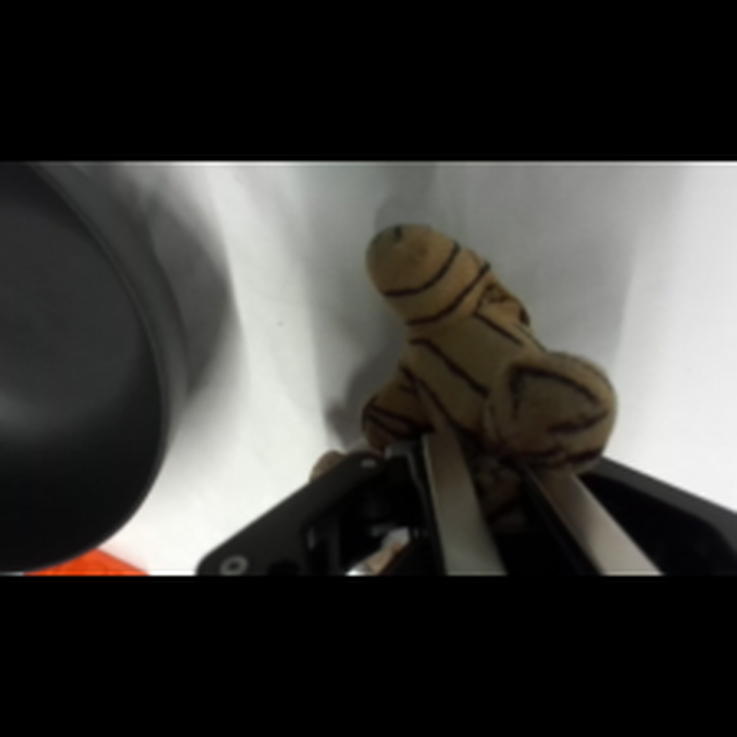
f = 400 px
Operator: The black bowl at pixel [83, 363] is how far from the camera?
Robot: 17.8 centimeters.
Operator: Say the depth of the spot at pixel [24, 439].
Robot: 18.6 centimeters.
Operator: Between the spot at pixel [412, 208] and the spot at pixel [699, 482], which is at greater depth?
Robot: The spot at pixel [699, 482].
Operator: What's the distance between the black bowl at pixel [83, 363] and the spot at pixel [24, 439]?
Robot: 5.0 centimeters.
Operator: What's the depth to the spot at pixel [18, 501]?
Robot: 17.2 centimeters.
